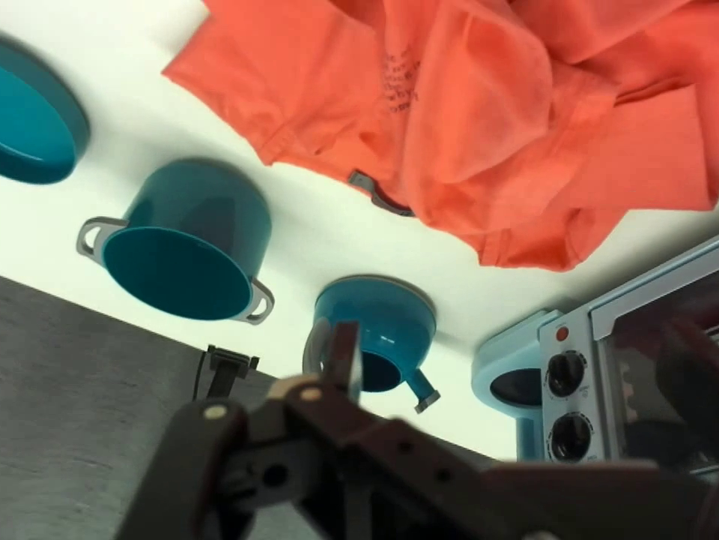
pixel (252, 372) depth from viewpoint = 909 mm
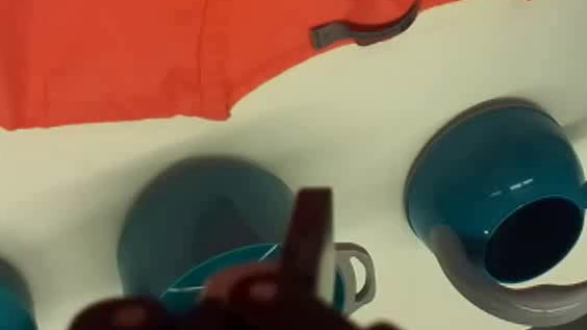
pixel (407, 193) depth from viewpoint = 523 mm
